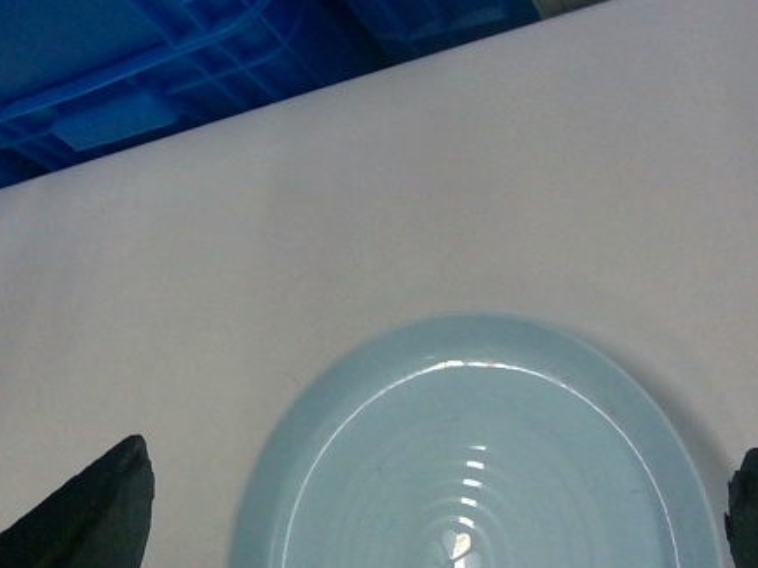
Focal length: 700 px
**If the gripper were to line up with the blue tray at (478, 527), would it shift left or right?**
For the blue tray at (478, 527), it's right.

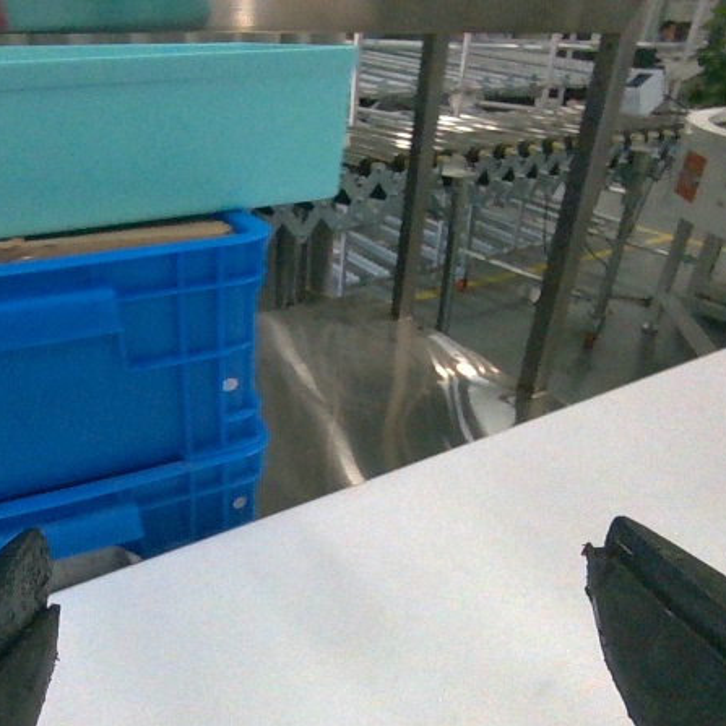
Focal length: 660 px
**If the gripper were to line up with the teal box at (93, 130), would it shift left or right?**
For the teal box at (93, 130), it's left.

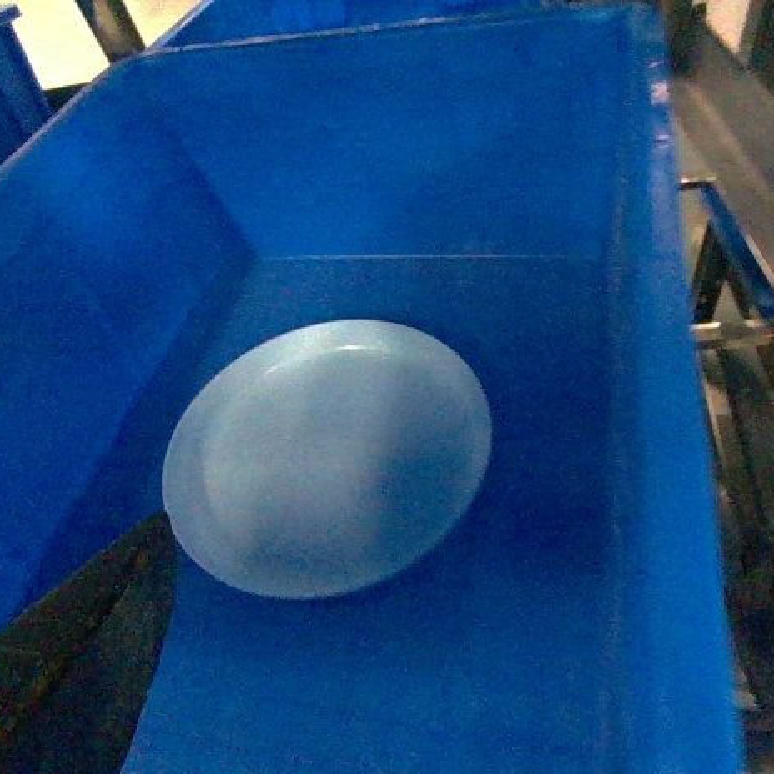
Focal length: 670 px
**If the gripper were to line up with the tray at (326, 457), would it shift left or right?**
For the tray at (326, 457), it's left.

